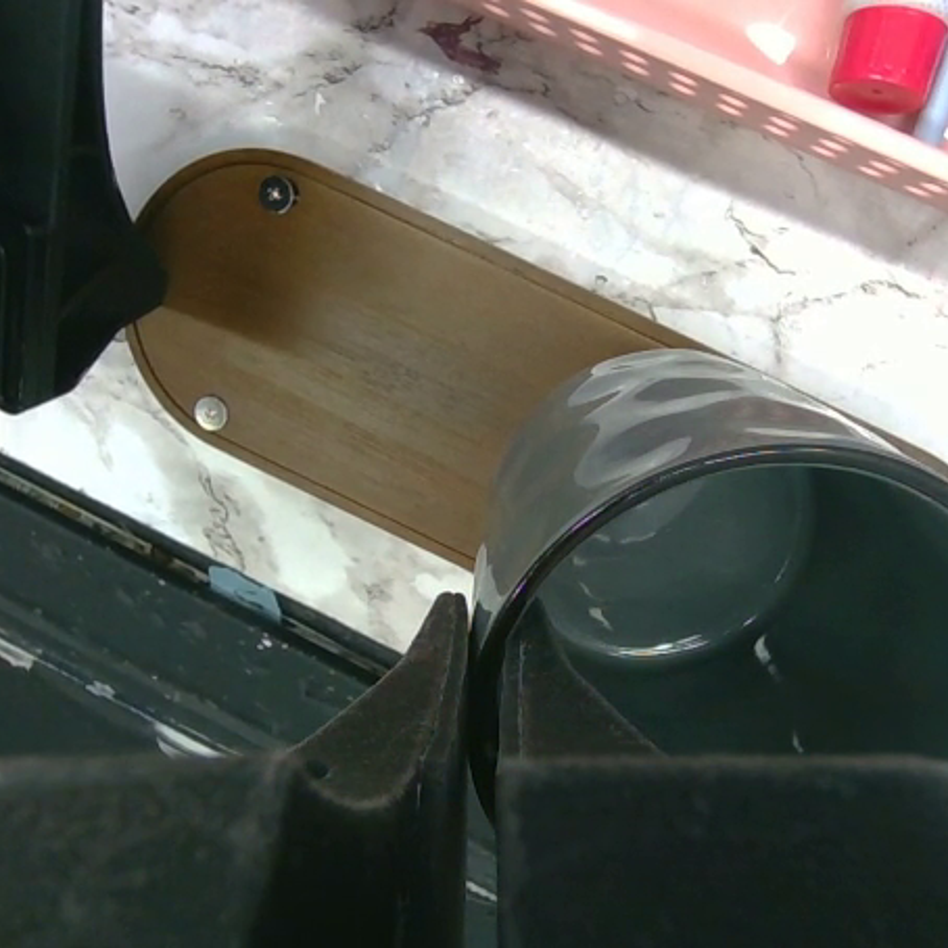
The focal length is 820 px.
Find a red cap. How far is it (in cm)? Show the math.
Position in the image: (890, 51)
Edges: (840, 47), (934, 71)
Size in pixels = sqrt((934 - 840)^2 + (71 - 47)^2) = 97 px
Actual size: about 2.6 cm
Depth = focal length * actual size / size in pixels = 820 * 2.6 / 97 = 22.0 cm
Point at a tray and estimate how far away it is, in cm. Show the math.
Position in the image: (374, 345)
Edges: (320, 496), (447, 226)
Size in pixels = sqrt((447 - 320)^2 + (496 - 226)^2) = 298 px
Actual size: about 10.0 cm
Depth = focal length * actual size / size in pixels = 820 * 10.0 / 298 = 27.5 cm
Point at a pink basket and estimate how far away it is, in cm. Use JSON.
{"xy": [715, 63], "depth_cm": 18.1}
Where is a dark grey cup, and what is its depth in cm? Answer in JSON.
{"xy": [769, 583], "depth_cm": 20.0}
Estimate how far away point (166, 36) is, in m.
0.276
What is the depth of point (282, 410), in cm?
27.6
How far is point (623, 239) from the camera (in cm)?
27.2
